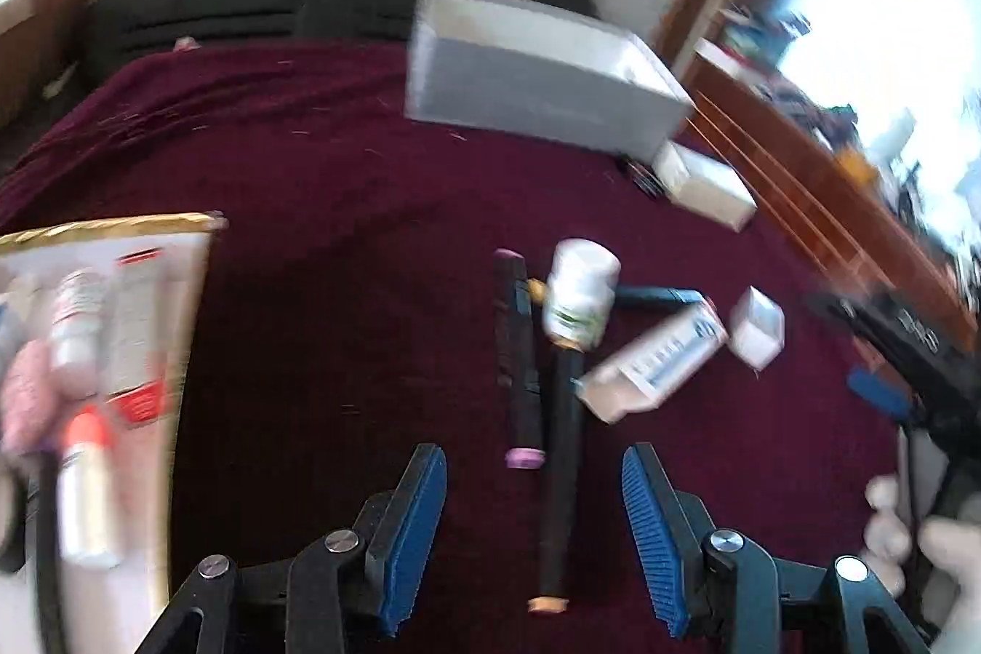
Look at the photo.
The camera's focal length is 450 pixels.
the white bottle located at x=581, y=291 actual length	64 millimeters.
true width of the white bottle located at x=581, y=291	40 millimeters.
